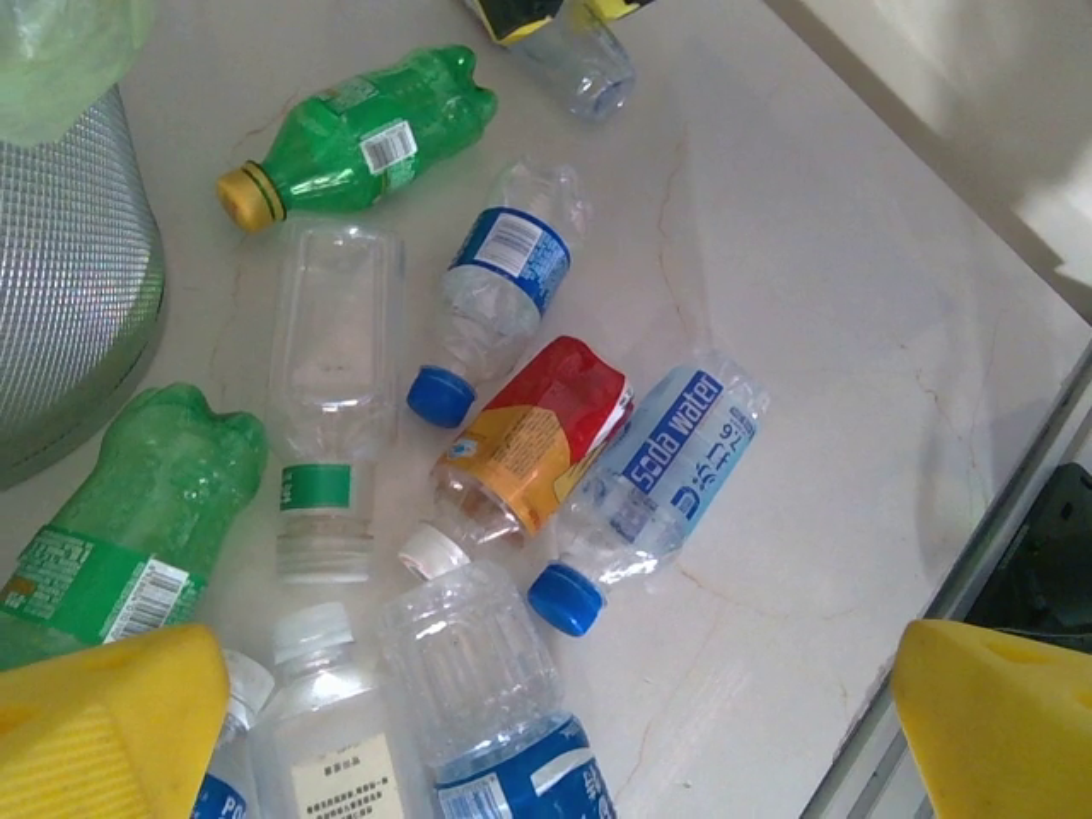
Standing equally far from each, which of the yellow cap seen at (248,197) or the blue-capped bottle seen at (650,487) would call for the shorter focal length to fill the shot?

the blue-capped bottle

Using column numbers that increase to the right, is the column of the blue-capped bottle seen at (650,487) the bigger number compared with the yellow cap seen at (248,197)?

yes

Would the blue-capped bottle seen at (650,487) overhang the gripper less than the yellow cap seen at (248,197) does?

no

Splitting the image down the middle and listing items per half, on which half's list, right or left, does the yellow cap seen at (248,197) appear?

left

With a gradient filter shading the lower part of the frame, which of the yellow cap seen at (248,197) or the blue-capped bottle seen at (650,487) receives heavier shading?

the blue-capped bottle

